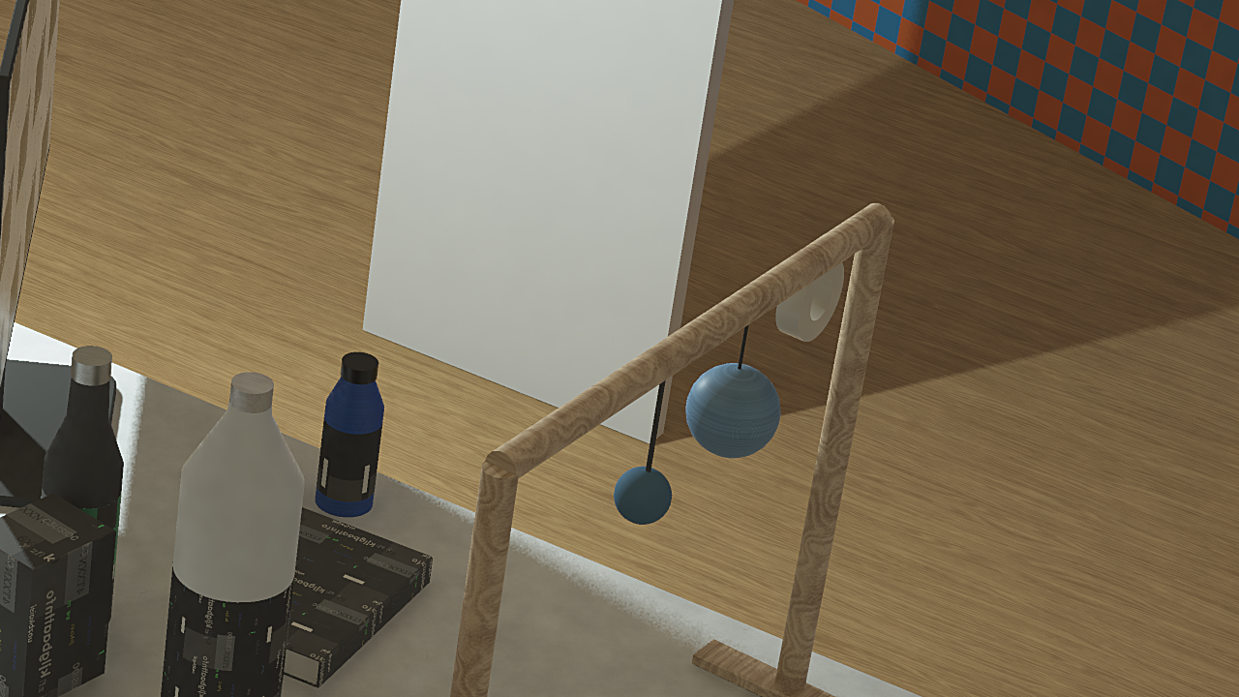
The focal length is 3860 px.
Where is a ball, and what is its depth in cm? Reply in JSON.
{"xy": [643, 496], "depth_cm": 261.8}
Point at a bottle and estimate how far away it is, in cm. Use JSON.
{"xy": [234, 554], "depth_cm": 273.0}
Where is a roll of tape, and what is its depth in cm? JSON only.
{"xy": [811, 306], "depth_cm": 279.3}
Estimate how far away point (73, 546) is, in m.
2.831
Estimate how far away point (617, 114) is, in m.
4.545
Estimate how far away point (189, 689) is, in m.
2.794
